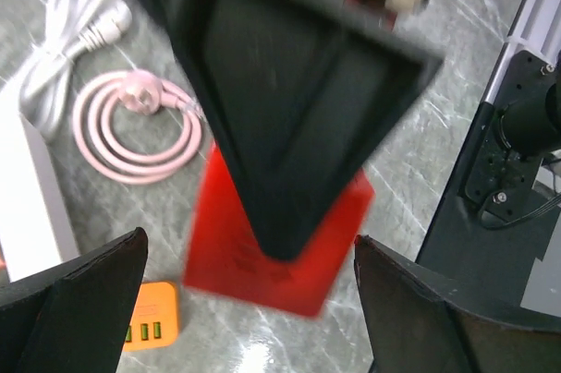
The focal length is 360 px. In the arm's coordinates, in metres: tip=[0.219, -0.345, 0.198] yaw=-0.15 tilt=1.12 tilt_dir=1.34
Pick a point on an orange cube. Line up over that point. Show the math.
Orange cube: at (150, 317)
Going straight down, the gripper lands at: (249, 241)
Offset right in the picture ≈ -0.058 m
Offset up in the picture ≈ -0.043 m
Picture right, in the arm's axes = (cos(yaw), sin(yaw)) = (cos(-0.15), sin(-0.15)) = (0.989, -0.149)
Picture up, in the arm's axes = (-sin(yaw), cos(yaw)) = (0.149, 0.989)
Move = offset right × picture right + offset up × picture up = -0.058 × (0.989, -0.149) + (-0.043) × (0.149, 0.989) = (-0.064, -0.034) m
New position = tip + move = (0.219, -0.345) + (-0.064, -0.034) = (0.155, -0.379) m
Length of the move = √((-0.064)² + (-0.034)²) = 0.072 m
Already lined up (within 0.02 m)? 0.072 ≥ 0.02, so no
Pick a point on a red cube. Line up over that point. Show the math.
Red cube: at (313, 275)
Going straight down, the gripper lands at: (249, 241)
Offset right in the picture ≈ 0.021 m
Offset up in the picture ≈ -0.013 m
Picture right, in the arm's axes = (cos(yaw), sin(yaw)) = (cos(-0.15), sin(-0.15)) = (0.989, -0.149)
Picture up, in the arm's axes = (-sin(yaw), cos(yaw)) = (0.149, 0.989)
Move = offset right × picture right + offset up × picture up = 0.021 × (0.989, -0.149) + (-0.013) × (0.149, 0.989) = (0.019, -0.016) m
New position = tip + move = (0.219, -0.345) + (0.019, -0.016) = (0.238, -0.361) m
Length of the move = √(0.019² + (-0.016)²) = 0.025 m
Already lined up (within 0.02 m)? 0.025 ≥ 0.02, so no
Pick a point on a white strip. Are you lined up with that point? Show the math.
White strip: at (20, 197)
Going straight down, the gripper lands at: (249, 241)
Offset right in the picture ≈ -0.140 m
Offset up in the picture ≈ 0.037 m
Picture right, in the arm's axes = (cos(yaw), sin(yaw)) = (cos(-0.15), sin(-0.15)) = (0.989, -0.149)
Picture up, in the arm's axes = (-sin(yaw), cos(yaw)) = (0.149, 0.989)
Move = offset right × picture right + offset up × picture up = -0.140 × (0.989, -0.149) + 0.037 × (0.149, 0.989) = (-0.133, 0.057) m
New position = tip + move = (0.219, -0.345) + (-0.133, 0.057) = (0.086, -0.288) m
Length of the move = √((-0.133)² + 0.057²) = 0.145 m
Lined up (within 0.02 m)? 0.145 ≥ 0.02, so no
